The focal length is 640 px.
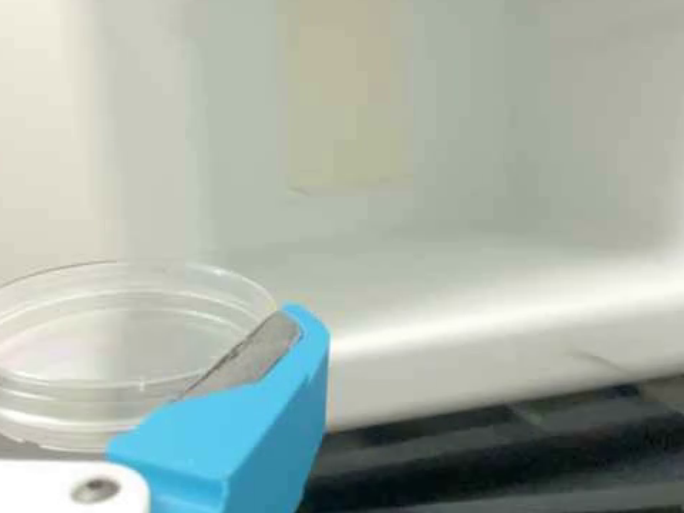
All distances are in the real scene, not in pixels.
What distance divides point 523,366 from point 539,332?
16 millimetres

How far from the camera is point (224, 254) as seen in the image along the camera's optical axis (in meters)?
0.53

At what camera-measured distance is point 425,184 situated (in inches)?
21.18

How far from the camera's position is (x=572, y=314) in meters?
0.29

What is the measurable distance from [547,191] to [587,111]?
2.80 inches

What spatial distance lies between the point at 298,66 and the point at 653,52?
249 millimetres

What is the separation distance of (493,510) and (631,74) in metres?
0.27

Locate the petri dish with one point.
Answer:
[79, 388]

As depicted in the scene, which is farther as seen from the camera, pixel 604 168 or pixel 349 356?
pixel 604 168

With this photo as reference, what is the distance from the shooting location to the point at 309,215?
20.97 inches

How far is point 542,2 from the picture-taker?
1.554 feet

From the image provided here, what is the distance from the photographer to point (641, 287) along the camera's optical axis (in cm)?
30.9

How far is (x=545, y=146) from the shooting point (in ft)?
1.60

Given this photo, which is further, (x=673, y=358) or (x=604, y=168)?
(x=604, y=168)

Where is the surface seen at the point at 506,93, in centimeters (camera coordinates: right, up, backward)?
(13.1, 13.1, -52.8)

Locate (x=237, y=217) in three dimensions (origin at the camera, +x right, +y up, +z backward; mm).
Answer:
(-86, 32, -525)

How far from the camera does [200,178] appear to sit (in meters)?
0.52
